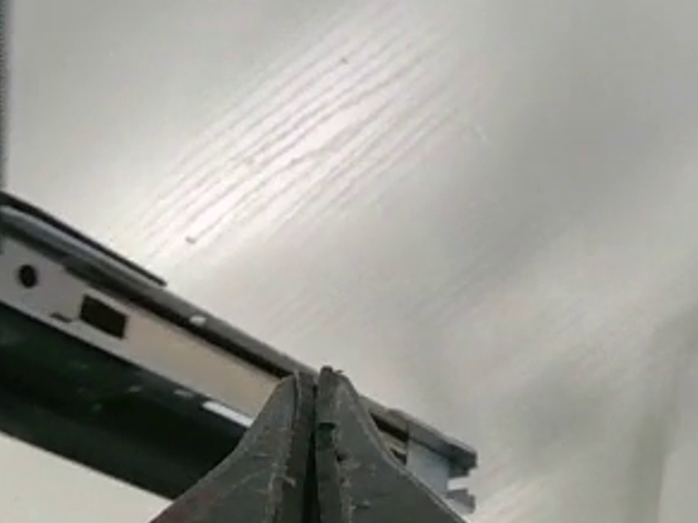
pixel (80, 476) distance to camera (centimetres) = 32.8
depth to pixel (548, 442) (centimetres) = 27.7
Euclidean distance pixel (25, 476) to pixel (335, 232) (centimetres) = 14.5
